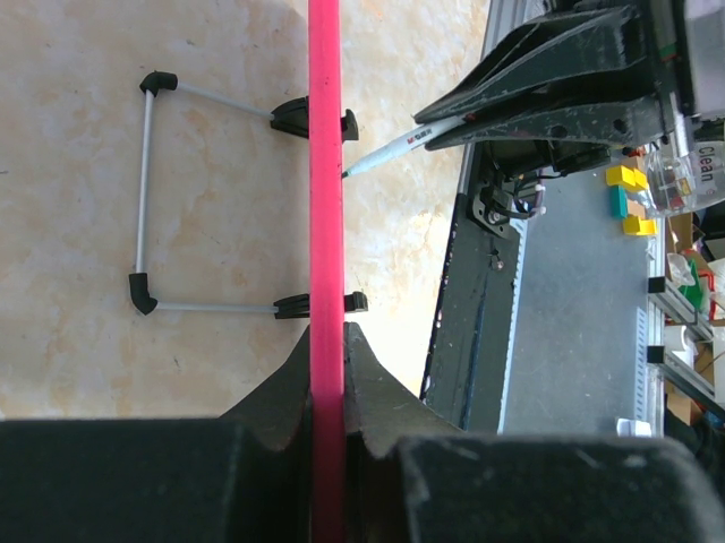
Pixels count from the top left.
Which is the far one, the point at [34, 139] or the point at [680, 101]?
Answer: The point at [34, 139] sits farther back.
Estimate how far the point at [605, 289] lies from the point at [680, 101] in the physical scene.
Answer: roughly 23.4 inches
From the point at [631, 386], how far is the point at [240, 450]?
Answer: Looks like 34.1 inches.
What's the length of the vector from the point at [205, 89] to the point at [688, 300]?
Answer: About 39.4 inches apart.
